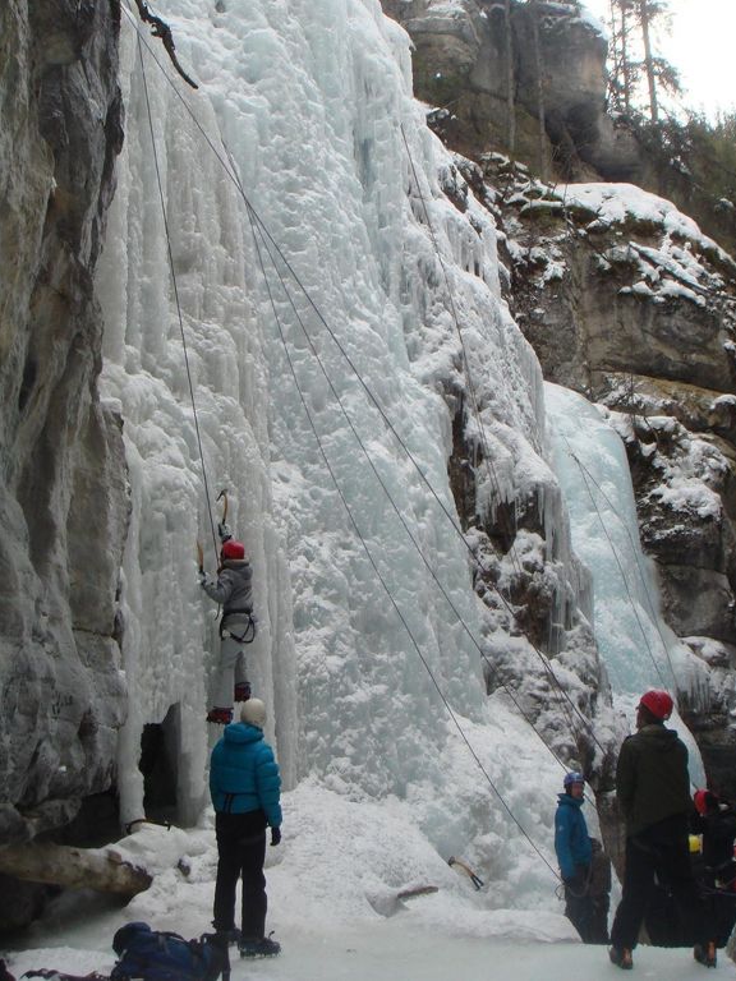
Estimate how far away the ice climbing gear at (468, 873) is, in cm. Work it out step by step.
Endpoints: (449, 857), (483, 888)
Real size ≈ 33.8 cm
Size in pixels = √((483 - 449)² + (888 - 857)²) = 46 px
Focal length ≈ 1150 px
Depth = focal length × real size / size in pixels = 1150 × 33.8 / 46 = 845.0 cm
